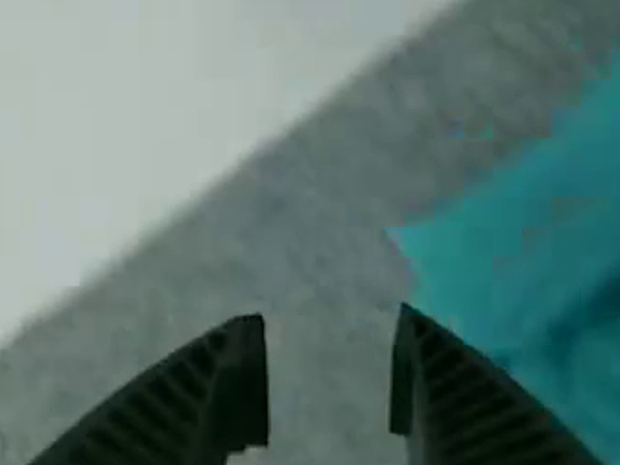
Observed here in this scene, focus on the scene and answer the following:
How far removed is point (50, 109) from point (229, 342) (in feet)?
0.64

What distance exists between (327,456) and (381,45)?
0.16 m

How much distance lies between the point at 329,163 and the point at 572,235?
4.01 inches

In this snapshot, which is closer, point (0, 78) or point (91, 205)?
point (0, 78)

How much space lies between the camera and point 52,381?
352 millimetres

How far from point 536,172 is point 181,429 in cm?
20.3

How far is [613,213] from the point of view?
0.857 ft

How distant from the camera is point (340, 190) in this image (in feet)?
1.05

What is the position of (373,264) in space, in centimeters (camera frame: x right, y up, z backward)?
(2.3, -1.2, -29.9)

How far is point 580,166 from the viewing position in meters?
0.27

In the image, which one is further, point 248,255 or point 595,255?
point 248,255

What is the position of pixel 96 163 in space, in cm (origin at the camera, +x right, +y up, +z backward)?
(-8.2, 2.7, -32.0)

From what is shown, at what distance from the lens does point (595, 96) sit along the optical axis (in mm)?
282

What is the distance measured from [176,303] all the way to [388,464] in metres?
0.11

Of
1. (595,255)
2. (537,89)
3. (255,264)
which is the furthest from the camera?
(255,264)

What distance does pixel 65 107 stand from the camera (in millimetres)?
295

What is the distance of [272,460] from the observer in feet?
0.95

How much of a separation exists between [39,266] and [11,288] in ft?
0.05

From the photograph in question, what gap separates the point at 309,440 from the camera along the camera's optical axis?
0.938 ft

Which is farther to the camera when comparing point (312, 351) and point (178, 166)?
point (178, 166)

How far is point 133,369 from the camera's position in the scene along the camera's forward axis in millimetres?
333

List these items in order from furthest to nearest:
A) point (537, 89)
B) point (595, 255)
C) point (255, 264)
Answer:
point (255, 264), point (537, 89), point (595, 255)

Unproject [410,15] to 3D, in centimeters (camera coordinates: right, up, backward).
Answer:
(4.0, 8.6, -32.8)
